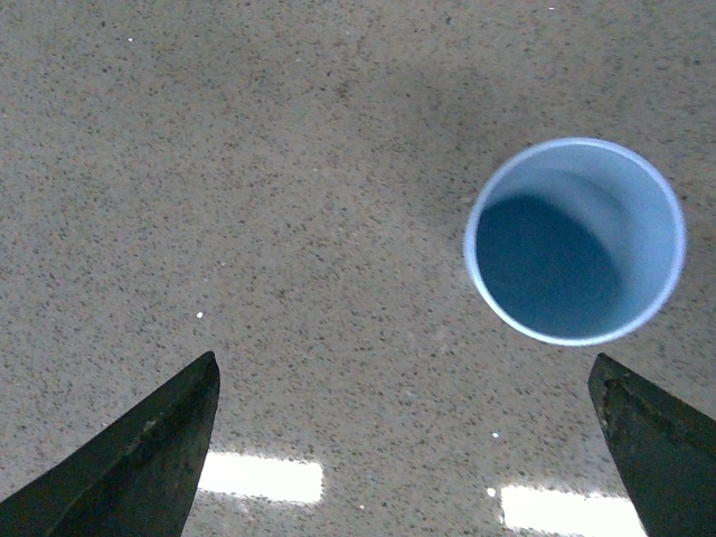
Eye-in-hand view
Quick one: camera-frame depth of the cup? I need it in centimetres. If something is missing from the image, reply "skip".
The distance from the camera to the cup comes out to 25.3 cm.
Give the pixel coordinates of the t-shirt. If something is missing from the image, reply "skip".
skip
